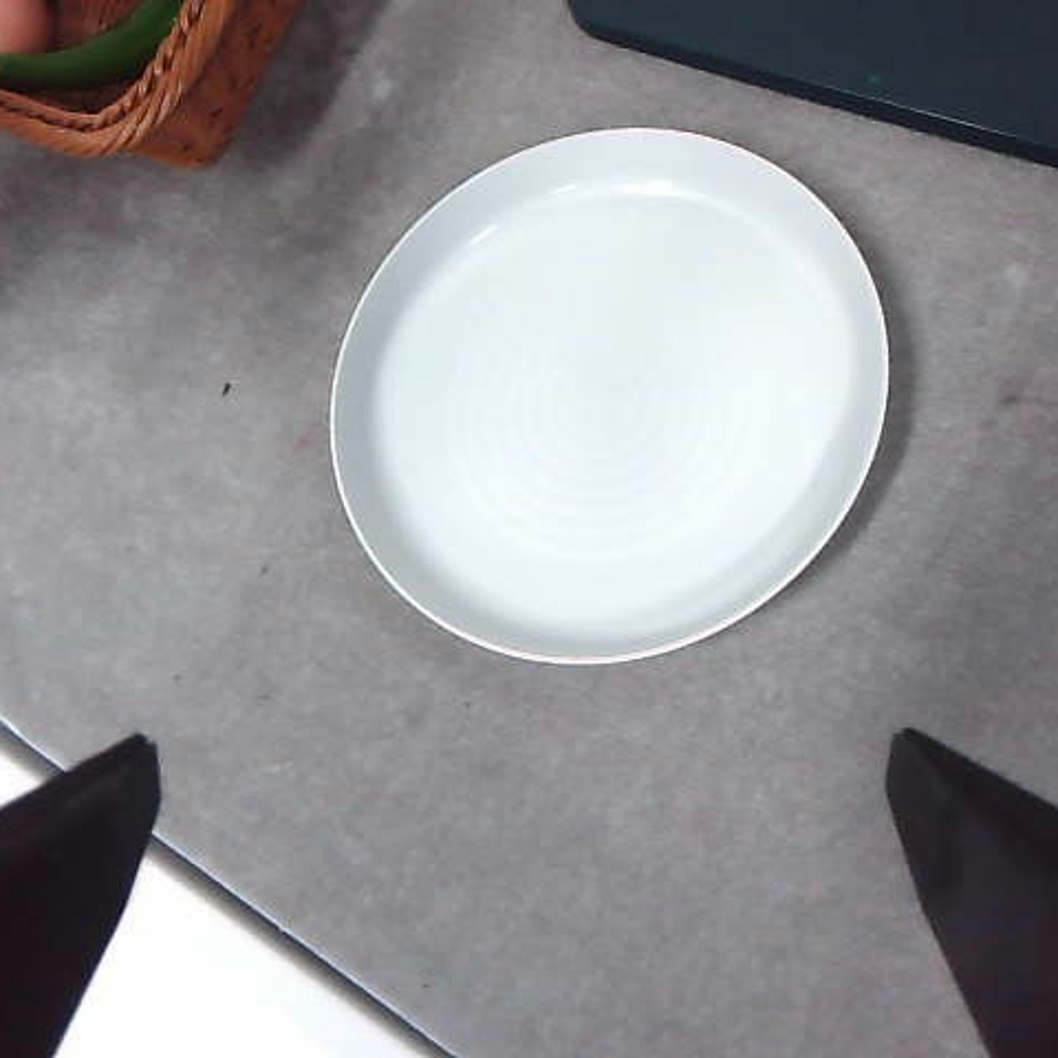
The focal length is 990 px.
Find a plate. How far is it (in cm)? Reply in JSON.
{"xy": [609, 380], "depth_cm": 33.9}
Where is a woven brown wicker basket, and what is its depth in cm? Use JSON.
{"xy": [179, 115], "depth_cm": 38.0}
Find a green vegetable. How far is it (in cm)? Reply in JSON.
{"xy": [120, 54], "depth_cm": 39.2}
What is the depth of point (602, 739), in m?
0.312
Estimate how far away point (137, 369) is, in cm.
40.4
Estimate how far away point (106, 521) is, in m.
0.390
